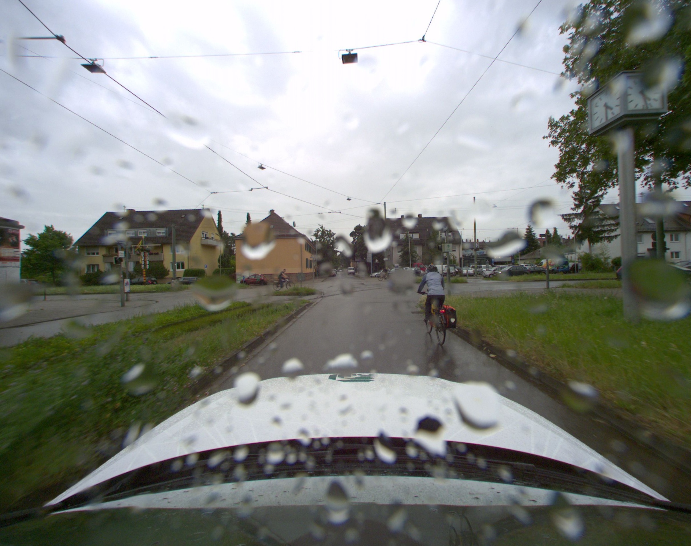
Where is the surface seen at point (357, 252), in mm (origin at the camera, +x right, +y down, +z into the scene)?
(2558, -4408, 60133)

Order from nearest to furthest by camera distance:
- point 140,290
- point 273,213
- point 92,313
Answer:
point 92,313 → point 140,290 → point 273,213

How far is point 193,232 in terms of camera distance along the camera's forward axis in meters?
46.2

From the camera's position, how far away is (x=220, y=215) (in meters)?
73.3

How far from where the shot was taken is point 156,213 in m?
50.5

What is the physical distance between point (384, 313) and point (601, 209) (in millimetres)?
53712

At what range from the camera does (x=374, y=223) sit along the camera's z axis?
68149mm

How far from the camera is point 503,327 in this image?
559 centimetres

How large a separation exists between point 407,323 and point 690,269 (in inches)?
838

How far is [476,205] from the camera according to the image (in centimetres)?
4094

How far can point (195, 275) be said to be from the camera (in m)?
41.7

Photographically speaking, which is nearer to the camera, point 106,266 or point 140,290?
point 140,290

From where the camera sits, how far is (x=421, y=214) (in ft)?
221

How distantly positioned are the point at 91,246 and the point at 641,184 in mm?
64638

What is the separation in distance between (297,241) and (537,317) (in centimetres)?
3786

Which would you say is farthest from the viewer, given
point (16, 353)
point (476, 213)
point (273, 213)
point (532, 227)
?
point (532, 227)

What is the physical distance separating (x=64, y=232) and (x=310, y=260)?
123 ft

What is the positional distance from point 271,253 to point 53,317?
3068 centimetres

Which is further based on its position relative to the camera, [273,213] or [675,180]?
[273,213]

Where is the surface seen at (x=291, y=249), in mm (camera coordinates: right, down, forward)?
(-8190, -3480, 41537)

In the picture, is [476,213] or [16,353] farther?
[476,213]

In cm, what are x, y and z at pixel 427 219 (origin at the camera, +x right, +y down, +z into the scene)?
(1996, -1277, 6707)

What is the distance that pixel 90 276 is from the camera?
39.9 metres
